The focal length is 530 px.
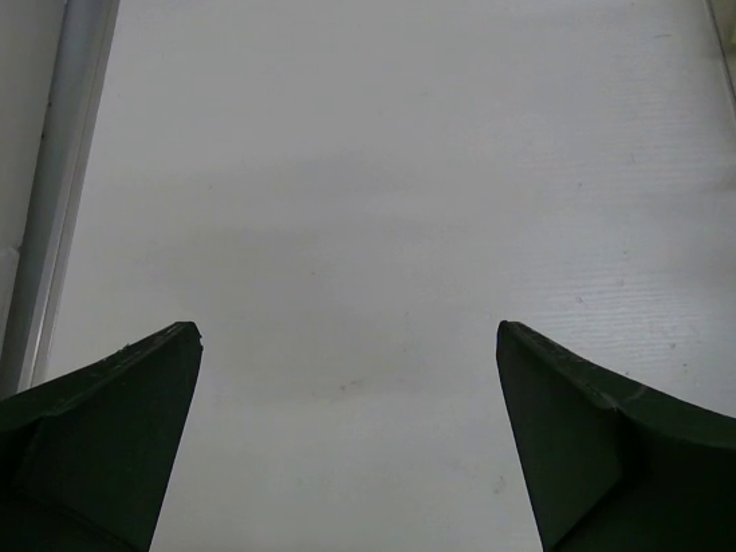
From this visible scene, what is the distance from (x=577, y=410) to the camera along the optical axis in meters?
0.092

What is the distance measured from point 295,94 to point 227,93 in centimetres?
5.3

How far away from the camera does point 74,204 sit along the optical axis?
0.382m

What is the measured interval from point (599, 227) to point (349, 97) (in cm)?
18.1

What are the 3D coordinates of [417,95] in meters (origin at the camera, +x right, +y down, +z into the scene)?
(0.033, -0.118, 0.344)

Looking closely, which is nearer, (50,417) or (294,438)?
(50,417)

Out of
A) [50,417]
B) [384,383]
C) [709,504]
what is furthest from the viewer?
[384,383]

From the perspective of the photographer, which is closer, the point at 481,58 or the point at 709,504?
the point at 709,504

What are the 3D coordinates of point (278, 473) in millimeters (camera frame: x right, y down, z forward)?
(-49, 109, 287)

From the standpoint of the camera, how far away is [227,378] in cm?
31.0

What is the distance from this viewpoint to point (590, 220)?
0.298m

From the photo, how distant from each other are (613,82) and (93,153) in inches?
14.17

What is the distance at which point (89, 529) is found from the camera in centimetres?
9.1

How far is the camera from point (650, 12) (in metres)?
0.330

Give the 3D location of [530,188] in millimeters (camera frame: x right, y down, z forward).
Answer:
(96, -52, 310)

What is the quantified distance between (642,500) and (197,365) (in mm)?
117

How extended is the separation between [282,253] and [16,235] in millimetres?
268

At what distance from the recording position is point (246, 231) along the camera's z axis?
338 mm

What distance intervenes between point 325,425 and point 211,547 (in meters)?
0.090

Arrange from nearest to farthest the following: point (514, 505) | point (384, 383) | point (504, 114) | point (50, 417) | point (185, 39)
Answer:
point (50, 417), point (514, 505), point (384, 383), point (504, 114), point (185, 39)

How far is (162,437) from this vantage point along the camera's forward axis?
123mm

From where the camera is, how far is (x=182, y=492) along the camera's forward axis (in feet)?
0.966

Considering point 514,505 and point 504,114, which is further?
point 504,114
